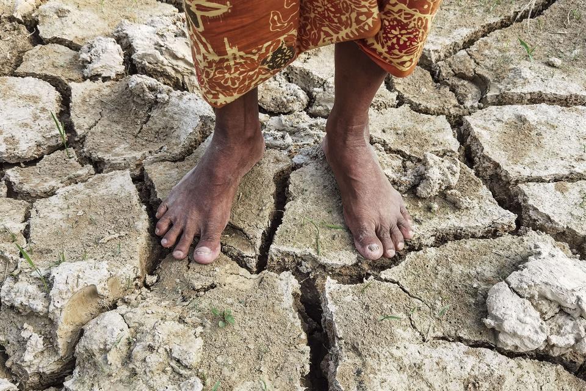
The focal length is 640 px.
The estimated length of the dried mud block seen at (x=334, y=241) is 33.9 centimeters.
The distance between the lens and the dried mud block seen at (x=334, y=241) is 89.8 centimeters.
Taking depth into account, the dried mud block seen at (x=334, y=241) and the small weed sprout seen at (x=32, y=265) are 40.0 centimeters apart.
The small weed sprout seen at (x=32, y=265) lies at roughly 82.4 centimeters from the camera.
